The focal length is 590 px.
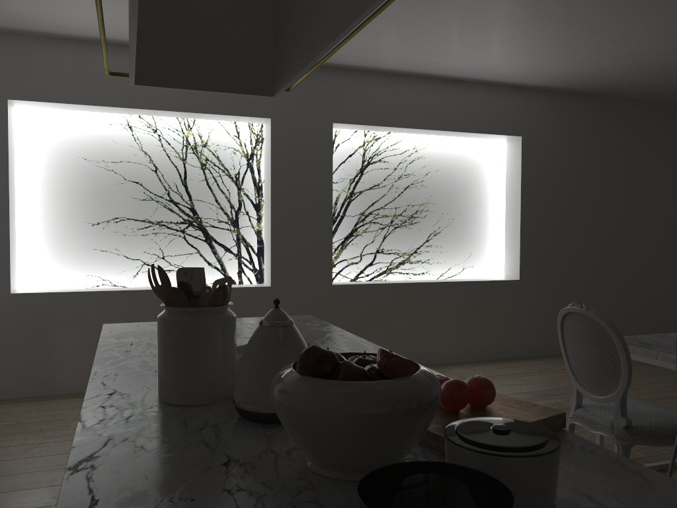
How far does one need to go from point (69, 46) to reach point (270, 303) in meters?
2.23

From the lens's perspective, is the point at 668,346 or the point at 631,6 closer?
the point at 668,346

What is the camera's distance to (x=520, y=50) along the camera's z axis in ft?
13.5

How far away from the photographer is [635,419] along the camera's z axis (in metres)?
2.25

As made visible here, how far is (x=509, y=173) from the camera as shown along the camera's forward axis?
5313 millimetres

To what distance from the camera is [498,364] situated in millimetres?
4922

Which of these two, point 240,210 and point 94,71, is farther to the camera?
point 240,210

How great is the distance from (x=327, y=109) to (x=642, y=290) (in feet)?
11.6

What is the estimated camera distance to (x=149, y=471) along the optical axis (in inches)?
35.6

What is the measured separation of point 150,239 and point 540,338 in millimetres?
3469

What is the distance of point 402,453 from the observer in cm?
87

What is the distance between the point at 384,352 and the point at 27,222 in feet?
13.4

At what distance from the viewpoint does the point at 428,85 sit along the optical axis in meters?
4.81

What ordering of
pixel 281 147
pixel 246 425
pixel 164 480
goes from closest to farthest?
pixel 164 480 < pixel 246 425 < pixel 281 147

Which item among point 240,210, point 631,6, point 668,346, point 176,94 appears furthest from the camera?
point 240,210

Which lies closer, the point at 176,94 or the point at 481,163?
the point at 176,94

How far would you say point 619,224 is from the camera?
5552 millimetres

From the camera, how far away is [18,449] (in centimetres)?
294

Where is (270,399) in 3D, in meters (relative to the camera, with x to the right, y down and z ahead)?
(-0.13, 0.28, 1.11)

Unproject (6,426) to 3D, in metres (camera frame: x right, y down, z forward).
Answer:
(-1.86, 0.97, 3.28)

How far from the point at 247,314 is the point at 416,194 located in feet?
6.28

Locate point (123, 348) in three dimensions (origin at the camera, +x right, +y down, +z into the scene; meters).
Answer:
(-0.68, 0.30, 1.86)

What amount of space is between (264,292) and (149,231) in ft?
3.34
